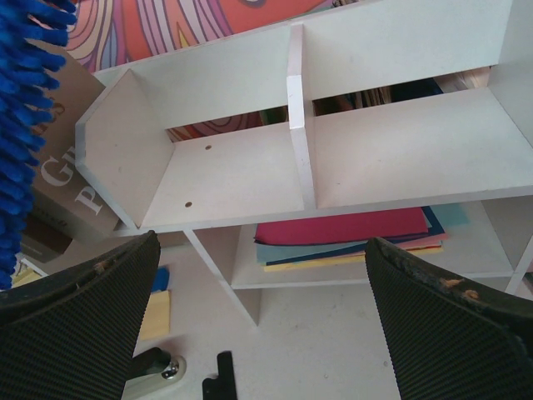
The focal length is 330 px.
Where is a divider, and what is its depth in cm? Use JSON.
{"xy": [298, 93], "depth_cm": 23.4}
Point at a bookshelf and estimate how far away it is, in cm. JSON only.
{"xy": [458, 146], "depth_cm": 30.0}
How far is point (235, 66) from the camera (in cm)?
34.2
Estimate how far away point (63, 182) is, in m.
0.30
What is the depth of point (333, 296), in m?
0.50
